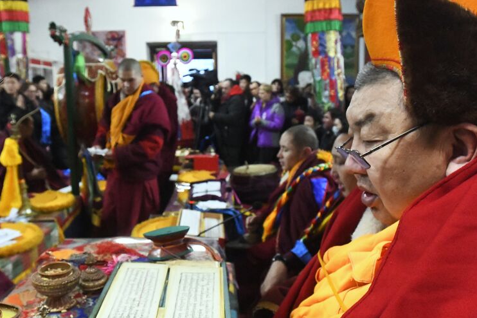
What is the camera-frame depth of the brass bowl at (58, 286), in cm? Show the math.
Edges: (55, 261), (55, 312)
Actual size across the line of sight ~ 15.0 cm
Size in the image = 312 - 261 = 51 px
Focal length ~ 430 px
Distance from the camera = focal length * actual size / size in the image = 430 * 15.0 / 51 = 126.5 cm
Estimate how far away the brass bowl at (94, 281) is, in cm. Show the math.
Edges: (93, 265), (93, 294)
Actual size across the line of sight ~ 9.4 cm
Size in the image = 294 - 265 = 29 px
Distance from the camera = focal length * actual size / size in the image = 430 * 9.4 / 29 = 139.4 cm
